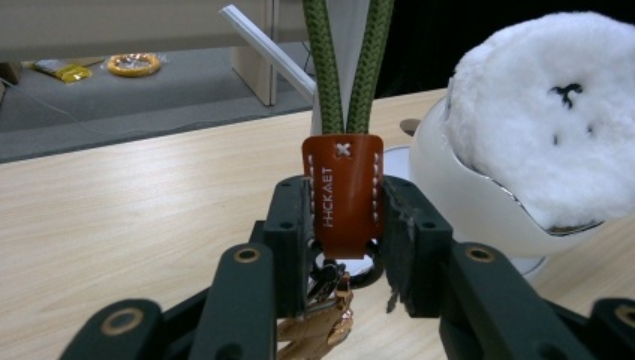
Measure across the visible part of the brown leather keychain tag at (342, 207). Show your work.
Real size ≈ 3.7 cm
Edges: (342, 134), (342, 258)
Apparent size = 258 − 134 = 124 px
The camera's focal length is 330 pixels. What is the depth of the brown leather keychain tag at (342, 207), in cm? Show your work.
Distance = focal length × real size ÷ apparent size = 330 × 3.7 ÷ 124 = 9.8 cm
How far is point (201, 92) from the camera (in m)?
1.638
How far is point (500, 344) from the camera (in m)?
0.048
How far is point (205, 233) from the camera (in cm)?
24.6
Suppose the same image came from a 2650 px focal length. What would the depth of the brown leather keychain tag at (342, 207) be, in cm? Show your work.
Distance = focal length × real size ÷ apparent size = 2650 × 3.7 ÷ 124 = 79.1 cm
